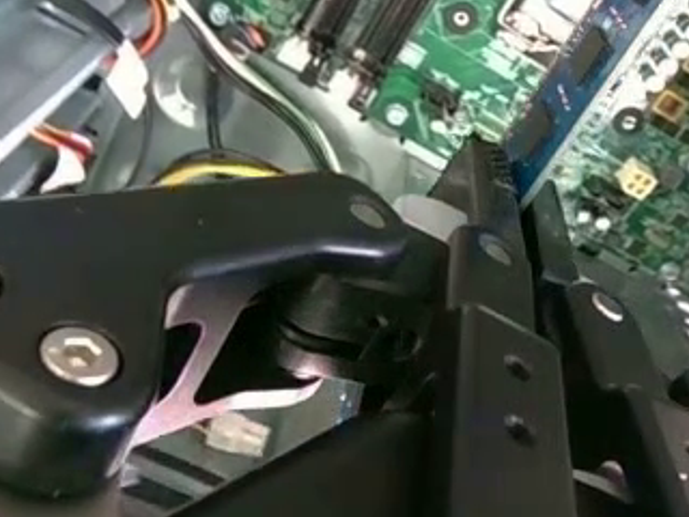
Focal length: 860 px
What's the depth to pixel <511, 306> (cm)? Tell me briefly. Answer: Close to 11.3 cm.
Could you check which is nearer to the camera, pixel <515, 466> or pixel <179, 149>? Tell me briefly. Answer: Closer: pixel <515, 466>
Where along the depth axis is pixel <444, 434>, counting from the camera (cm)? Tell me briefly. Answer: It's about 8.2 cm away.
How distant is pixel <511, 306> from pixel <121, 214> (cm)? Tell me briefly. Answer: Somewhere around 5.1 cm.
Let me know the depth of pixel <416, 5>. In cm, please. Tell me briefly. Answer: 29.4 cm.
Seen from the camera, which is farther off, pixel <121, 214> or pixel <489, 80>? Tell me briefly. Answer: It's pixel <489, 80>.
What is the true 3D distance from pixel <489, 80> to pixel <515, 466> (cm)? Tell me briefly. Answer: Close to 24.9 cm.
